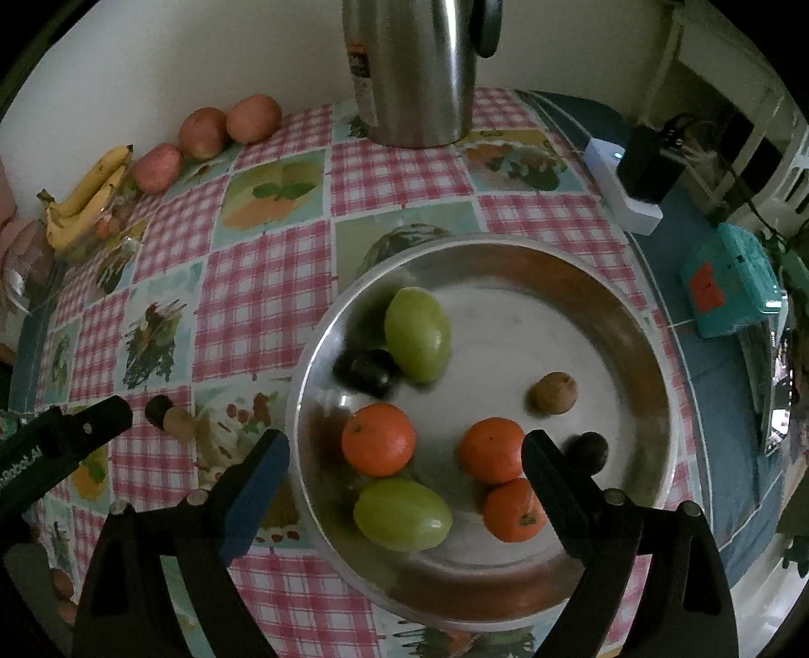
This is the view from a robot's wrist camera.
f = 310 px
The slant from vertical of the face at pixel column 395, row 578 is 31°.
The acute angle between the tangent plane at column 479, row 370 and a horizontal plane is 1°.
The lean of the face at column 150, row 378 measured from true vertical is 90°.
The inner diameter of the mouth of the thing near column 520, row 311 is 0.216 m.
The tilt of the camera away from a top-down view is 23°.
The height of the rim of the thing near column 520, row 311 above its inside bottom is 0.031 m.
